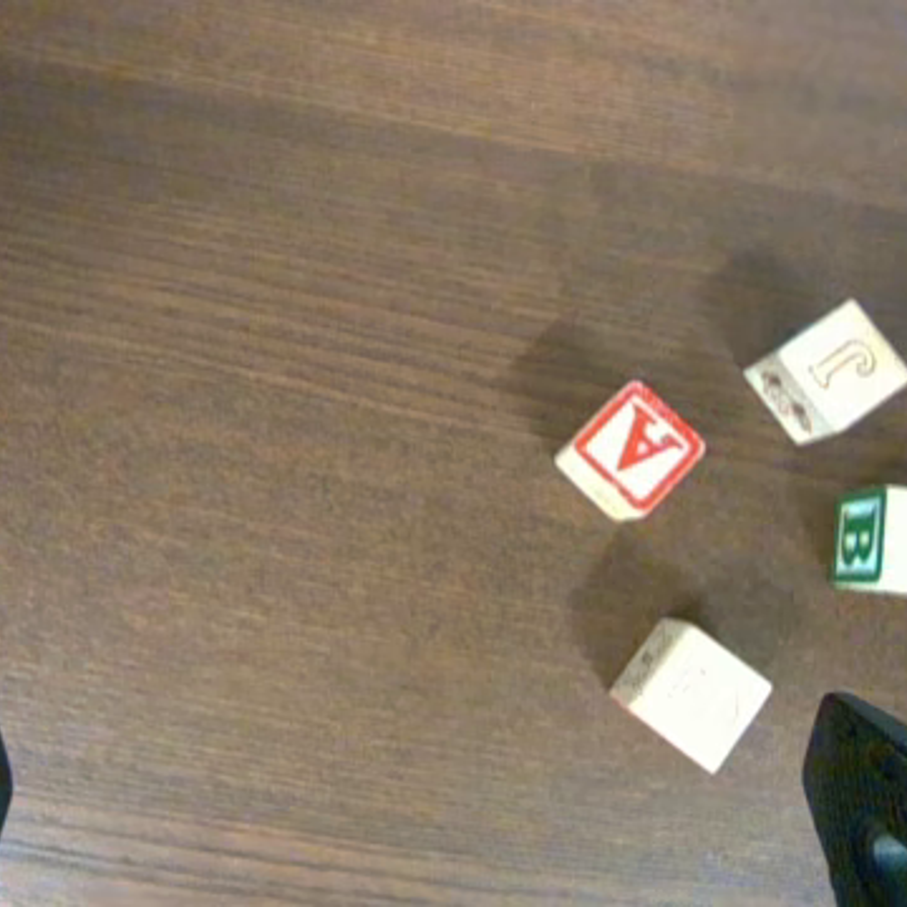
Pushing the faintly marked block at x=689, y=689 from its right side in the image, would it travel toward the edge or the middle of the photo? The middle.
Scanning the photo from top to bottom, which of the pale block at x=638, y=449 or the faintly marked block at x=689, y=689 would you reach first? The pale block.
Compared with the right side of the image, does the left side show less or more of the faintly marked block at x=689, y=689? Less.
